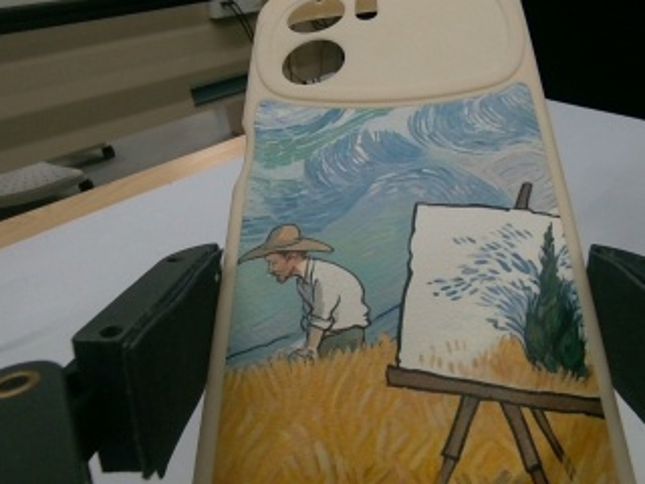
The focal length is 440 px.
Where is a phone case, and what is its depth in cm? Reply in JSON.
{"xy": [410, 366], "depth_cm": 7.7}
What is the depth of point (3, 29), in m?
0.817
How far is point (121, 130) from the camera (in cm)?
134.2
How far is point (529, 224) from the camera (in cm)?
8.6
